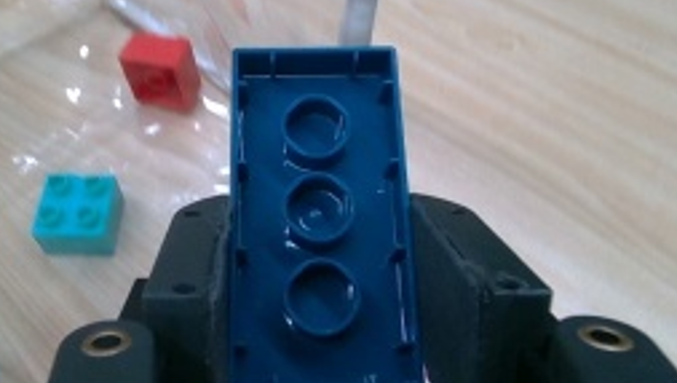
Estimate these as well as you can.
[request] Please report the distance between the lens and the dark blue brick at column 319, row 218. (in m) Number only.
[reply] 0.114
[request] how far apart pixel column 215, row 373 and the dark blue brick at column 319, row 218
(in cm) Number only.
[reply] 4.5
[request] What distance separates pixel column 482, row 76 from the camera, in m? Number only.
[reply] 0.331
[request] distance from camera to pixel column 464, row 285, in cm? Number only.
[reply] 8.1
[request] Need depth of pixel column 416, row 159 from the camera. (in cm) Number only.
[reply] 29.5
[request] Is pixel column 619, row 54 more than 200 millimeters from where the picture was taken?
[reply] Yep
